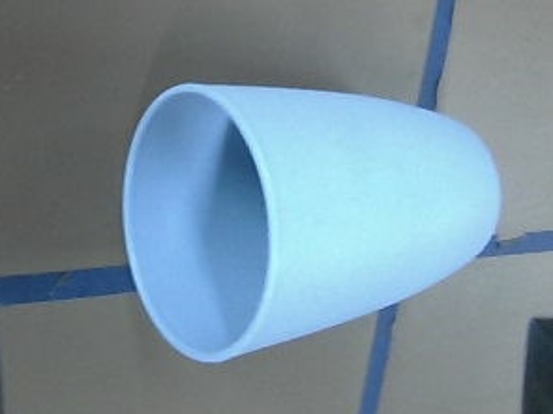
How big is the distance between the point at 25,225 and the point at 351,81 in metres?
0.13

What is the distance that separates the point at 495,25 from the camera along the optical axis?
1.131 ft

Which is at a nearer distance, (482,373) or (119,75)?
(119,75)

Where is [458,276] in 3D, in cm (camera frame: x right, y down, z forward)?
(7.4, 2.8, 37.1)

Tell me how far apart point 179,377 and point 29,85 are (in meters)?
0.12

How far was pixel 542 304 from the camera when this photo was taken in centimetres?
40.6

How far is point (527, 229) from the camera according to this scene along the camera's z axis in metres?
0.39

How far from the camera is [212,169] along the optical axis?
0.886ft

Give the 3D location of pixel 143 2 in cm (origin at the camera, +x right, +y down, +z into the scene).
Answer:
(-4.1, -6.3, 26.0)

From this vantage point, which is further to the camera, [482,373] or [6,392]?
[482,373]

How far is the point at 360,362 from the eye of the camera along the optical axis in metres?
0.35

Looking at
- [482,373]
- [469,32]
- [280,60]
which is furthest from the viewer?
[482,373]

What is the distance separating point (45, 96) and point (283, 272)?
91 millimetres

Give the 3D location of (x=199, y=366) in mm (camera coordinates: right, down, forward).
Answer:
(-27, 56, 312)

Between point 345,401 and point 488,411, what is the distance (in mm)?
84

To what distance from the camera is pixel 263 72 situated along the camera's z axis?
0.29m

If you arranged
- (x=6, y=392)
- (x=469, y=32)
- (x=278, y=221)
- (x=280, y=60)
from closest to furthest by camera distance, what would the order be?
(x=278, y=221) < (x=6, y=392) < (x=280, y=60) < (x=469, y=32)

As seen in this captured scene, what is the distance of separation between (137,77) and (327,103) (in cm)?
6.1

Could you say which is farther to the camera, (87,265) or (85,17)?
(87,265)

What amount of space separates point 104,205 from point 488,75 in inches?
6.55

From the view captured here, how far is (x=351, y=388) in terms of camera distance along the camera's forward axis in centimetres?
35.6

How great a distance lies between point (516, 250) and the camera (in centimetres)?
38.7

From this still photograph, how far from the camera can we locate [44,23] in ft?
0.80
